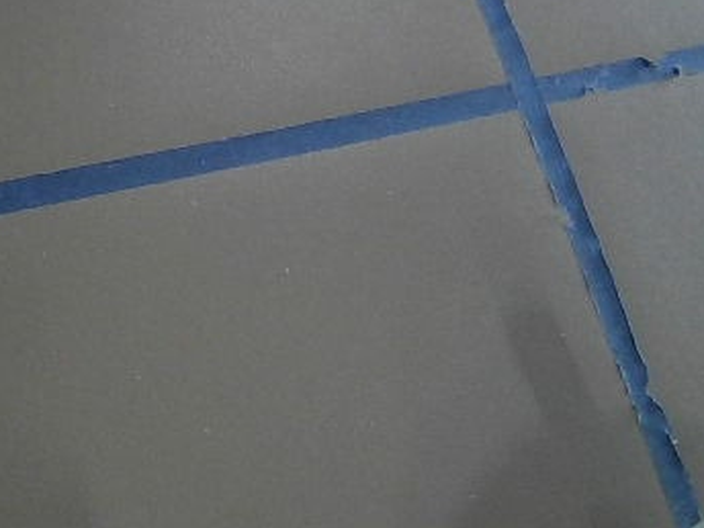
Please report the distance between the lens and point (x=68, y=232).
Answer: ~27.0 cm
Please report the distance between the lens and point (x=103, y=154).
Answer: ~27.9 cm
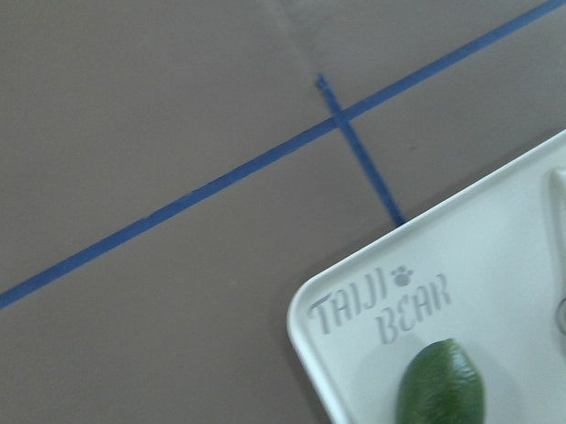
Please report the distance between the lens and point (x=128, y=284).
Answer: ~31.4 cm
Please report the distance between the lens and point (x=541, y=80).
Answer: ~37.1 cm
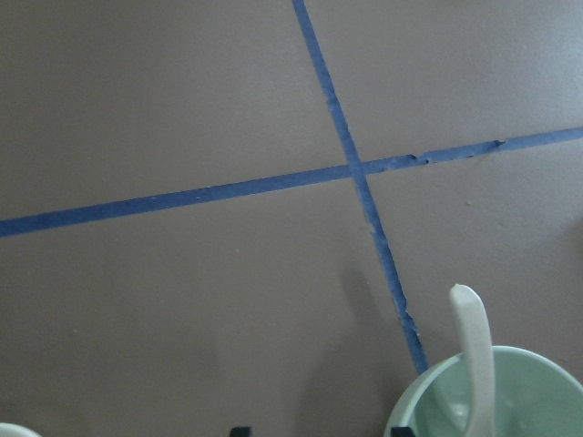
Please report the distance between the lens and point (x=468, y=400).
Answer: ~24.5 cm
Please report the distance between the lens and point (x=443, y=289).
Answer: ~29.1 cm
